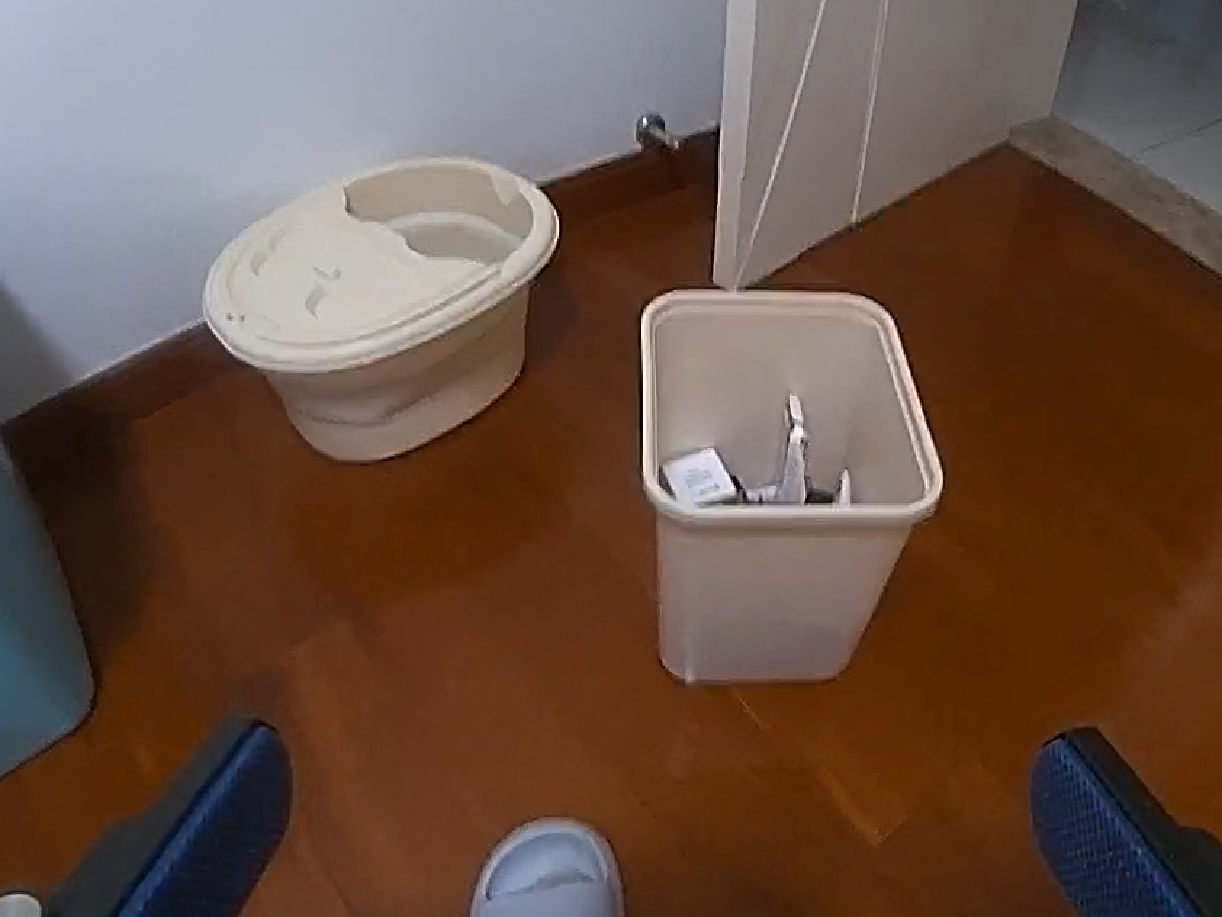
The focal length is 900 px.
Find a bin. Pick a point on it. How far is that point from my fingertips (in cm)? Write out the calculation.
Where the fingertips would meet: pixel (645, 705), depth ≈ 13.1 cm
Bin: pixel (769, 594), depth ≈ 55.6 cm
Forward = object depth - fingertip depth = 55.6 - 13.1 = 42.5 cm
Right of the fingertips ≈ 7.7 cm
Down from the fingertips ≈ 4.2 cm
Distance = √(forward² + right² + down²) = √(42.5² + 7.7² + 4.2²) = 43.4 cm
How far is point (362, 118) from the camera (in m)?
0.892
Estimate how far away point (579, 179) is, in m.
1.073
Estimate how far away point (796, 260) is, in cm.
98.3
